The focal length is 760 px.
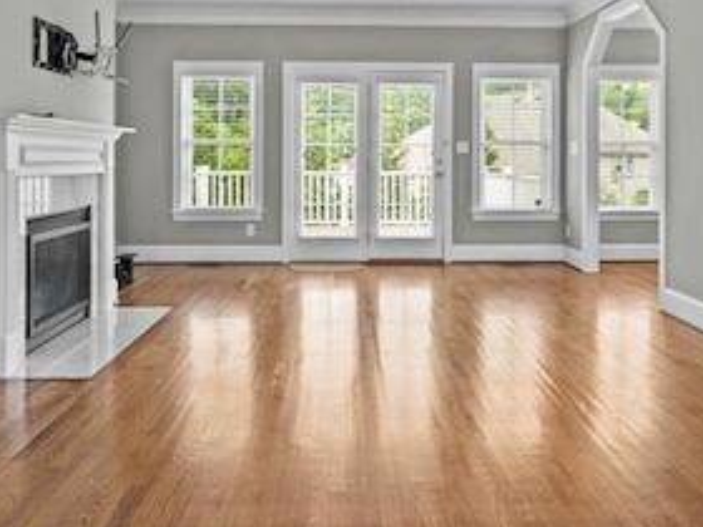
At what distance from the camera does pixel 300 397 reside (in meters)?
3.74

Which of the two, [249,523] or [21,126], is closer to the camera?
[249,523]

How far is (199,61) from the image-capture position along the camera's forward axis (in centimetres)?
813

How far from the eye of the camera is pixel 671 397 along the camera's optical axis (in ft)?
12.2

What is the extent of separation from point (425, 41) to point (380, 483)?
6.28 meters

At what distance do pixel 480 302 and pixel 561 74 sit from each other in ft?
11.1

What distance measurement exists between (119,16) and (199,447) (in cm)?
628

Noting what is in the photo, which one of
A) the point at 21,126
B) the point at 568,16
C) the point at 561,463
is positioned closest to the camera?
the point at 561,463

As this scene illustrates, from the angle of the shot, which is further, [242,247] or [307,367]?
[242,247]

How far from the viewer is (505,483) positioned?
278 centimetres

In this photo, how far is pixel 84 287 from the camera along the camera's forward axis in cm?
542

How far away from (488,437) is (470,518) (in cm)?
72

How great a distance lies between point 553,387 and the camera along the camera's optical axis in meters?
3.90

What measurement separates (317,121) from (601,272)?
135 inches

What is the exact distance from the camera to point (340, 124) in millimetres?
8296

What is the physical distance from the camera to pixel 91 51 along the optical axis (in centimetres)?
549

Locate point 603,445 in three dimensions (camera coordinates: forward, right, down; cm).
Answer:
(313, 102, 71)

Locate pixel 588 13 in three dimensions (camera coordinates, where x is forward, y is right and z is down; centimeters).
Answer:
(736, 241, -254)

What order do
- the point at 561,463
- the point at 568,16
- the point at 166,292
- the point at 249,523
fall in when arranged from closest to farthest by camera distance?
the point at 249,523 → the point at 561,463 → the point at 166,292 → the point at 568,16

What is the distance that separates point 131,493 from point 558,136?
6759 millimetres

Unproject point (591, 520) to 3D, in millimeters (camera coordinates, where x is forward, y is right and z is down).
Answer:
(2500, 763, 799)

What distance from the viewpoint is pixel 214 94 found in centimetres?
825

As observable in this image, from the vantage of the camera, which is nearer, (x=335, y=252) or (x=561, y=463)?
(x=561, y=463)
